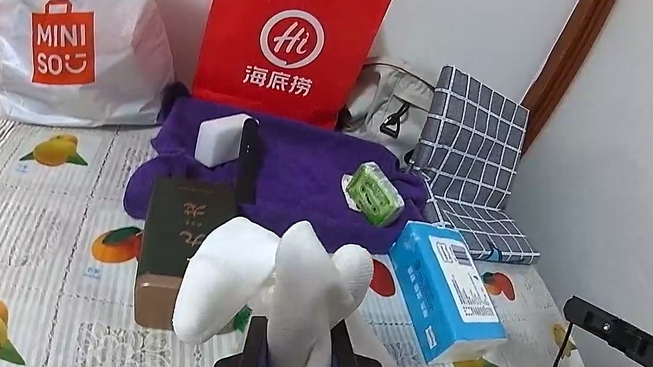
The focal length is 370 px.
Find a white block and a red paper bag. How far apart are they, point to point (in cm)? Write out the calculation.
White block: pixel (217, 142), depth ≈ 40.9 cm
Red paper bag: pixel (293, 24), depth ≈ 41.8 cm
Gap in the image plane ≈ 18.8 cm
Depth gap = 41.8 − 40.9 = 0.9 cm
Total distance = √(gap in the image plane² + depth gap²) = √(18.8² + 0.9²) = 18.8 cm
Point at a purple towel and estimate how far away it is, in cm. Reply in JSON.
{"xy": [306, 161], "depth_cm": 51.7}
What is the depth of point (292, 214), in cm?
37.8
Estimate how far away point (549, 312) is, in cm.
50.6
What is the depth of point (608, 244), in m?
0.533
